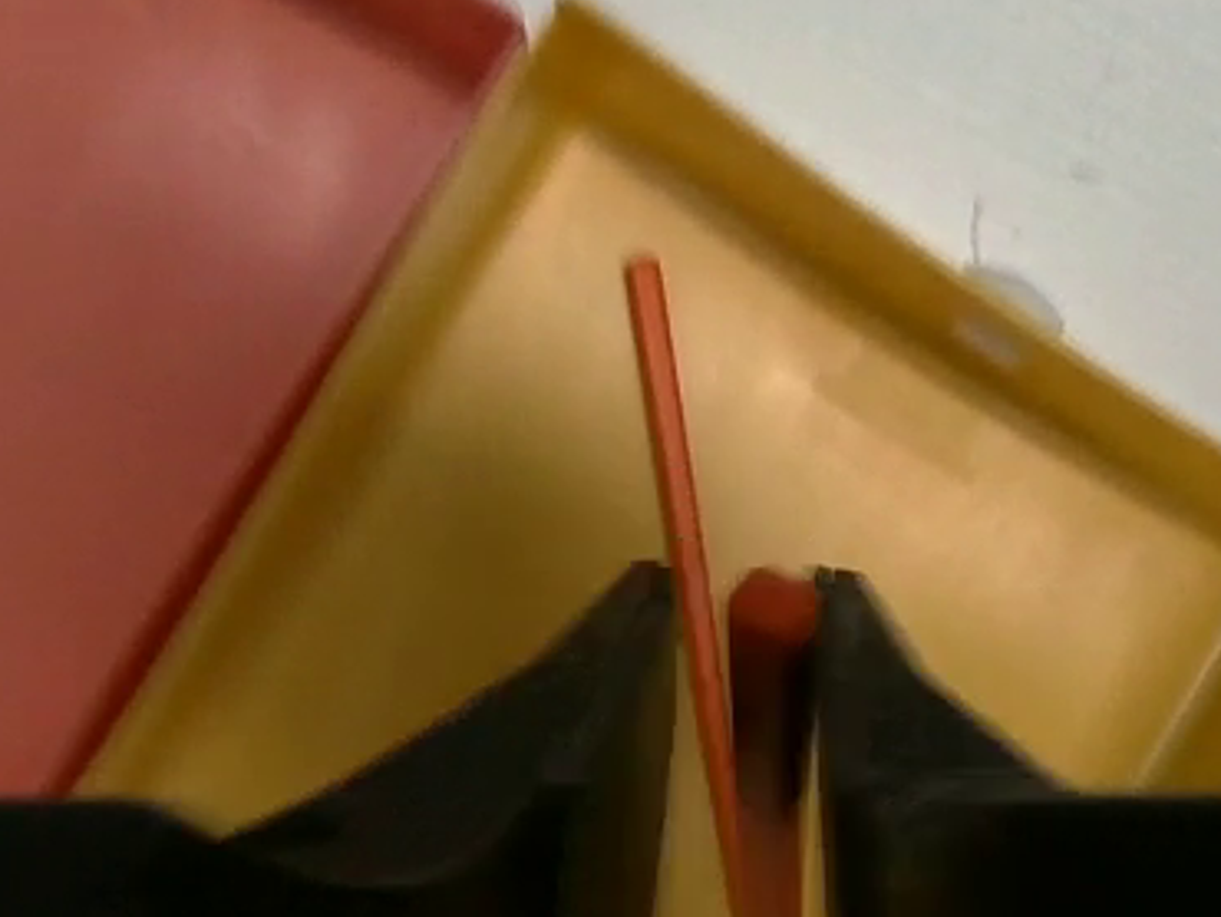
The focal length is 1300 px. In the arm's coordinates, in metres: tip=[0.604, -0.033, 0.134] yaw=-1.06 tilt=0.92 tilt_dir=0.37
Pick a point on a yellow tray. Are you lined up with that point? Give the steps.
Yellow tray: pixel (1133, 601)
Spot straight below the gripper: (664, 541)
Offset right in the image ≈ 0.100 m
Offset up in the image ≈ -0.014 m
Image right, in the arm's axes = (cos(yaw), sin(yaw)) = (cos(-1.06), sin(-1.06)) = (0.489, -0.872)
Image up, in the arm's axes = (-sin(yaw), cos(yaw)) = (0.872, 0.489)
Move = offset right * image right + offset up * image up = 0.100 * (0.489, -0.872) + (-0.014) * (0.872, 0.489) = (0.037, -0.094) m
New position = tip + move = (0.604, -0.033) + (0.037, -0.094) = (0.641, -0.127) m
Distance to move = sqrt(0.037^2 + (-0.094)^2) = 0.101 m
Lined up (within 0.02 m)? 0.101 >= 0.02, so no
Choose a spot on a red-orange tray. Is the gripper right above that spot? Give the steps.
Red-orange tray: pixel (113, 113)
Spot straight below the gripper: (664, 541)
Offset right in the image ≈ -0.107 m
Offset up in the image ≈ 0.084 m
Image right, in the arm's axes = (cos(yaw), sin(yaw)) = (cos(-1.06), sin(-1.06)) = (0.489, -0.872)
Image up, in the arm's axes = (-sin(yaw), cos(yaw)) = (0.872, 0.489)
Move = offset right * image right + offset up * image up = -0.107 * (0.489, -0.872) + 0.084 * (0.872, 0.489) = (0.021, 0.134) m
New position = tip + move = (0.604, -0.033) + (0.021, 0.134) = (0.625, 0.101) m
Distance to move = sqrt(0.021^2 + 0.134^2) = 0.136 m
Lined up (within 0.02 m)? 0.136 >= 0.02, so no
